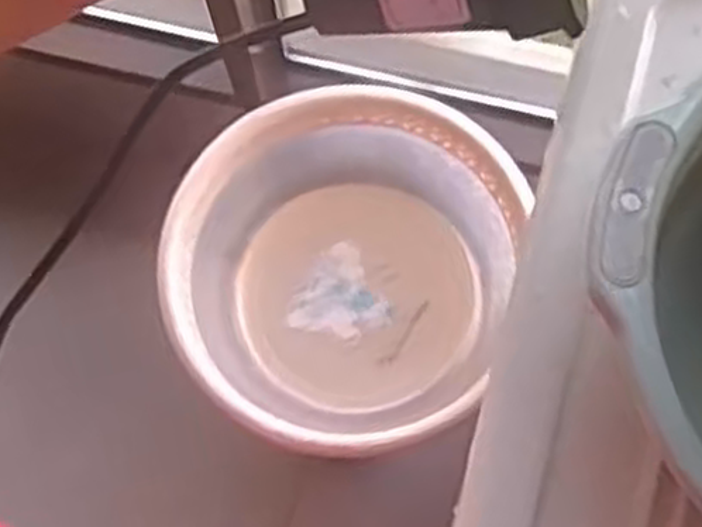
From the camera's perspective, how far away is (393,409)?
1.125 m

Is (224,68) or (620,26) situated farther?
(224,68)

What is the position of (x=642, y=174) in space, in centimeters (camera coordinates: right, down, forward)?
(14.0, -4.3, 51.8)

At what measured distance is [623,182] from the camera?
520 mm

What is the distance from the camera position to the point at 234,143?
43.38 inches

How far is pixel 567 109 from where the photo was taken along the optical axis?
2.189ft

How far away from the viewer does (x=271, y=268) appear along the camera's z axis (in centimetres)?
117.2

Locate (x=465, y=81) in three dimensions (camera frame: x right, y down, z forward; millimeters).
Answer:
(125, -199, 1176)

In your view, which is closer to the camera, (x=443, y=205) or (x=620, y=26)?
(x=620, y=26)

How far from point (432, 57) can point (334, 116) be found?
0.492 ft

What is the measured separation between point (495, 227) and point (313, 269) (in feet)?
0.666

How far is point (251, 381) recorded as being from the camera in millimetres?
1140

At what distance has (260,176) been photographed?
1.148m

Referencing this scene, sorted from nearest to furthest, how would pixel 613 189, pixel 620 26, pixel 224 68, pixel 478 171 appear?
pixel 613 189
pixel 620 26
pixel 478 171
pixel 224 68

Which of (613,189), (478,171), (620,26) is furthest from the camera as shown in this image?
(478,171)

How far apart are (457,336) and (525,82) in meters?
0.285

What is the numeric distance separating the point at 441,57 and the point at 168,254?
0.376m

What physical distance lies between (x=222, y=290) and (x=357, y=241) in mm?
156

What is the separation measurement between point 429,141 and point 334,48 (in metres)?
0.145

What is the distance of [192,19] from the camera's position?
4.021 ft

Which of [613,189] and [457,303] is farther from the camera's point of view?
[457,303]

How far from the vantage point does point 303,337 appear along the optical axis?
3.777 feet

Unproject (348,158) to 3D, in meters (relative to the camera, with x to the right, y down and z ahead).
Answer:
(-0.002, -0.112, 1.152)
